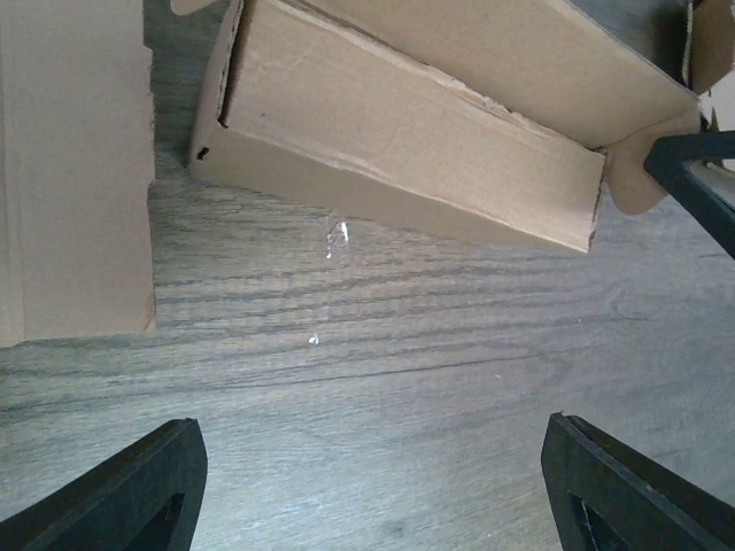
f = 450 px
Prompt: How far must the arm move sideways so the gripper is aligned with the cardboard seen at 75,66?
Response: Left: 12.5 cm.

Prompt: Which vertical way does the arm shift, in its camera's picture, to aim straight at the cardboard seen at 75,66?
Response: Up.

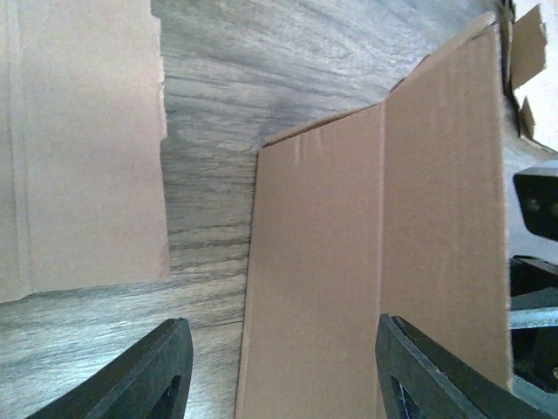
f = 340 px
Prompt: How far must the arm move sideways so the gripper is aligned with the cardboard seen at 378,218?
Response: Right: 3.7 cm.

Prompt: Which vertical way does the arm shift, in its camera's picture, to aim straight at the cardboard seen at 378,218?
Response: Up.

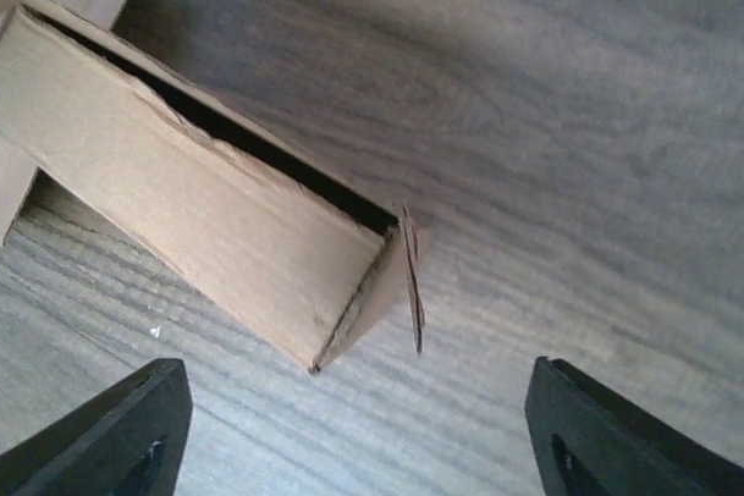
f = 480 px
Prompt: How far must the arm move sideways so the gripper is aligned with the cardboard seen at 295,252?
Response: Left: 2.0 cm.

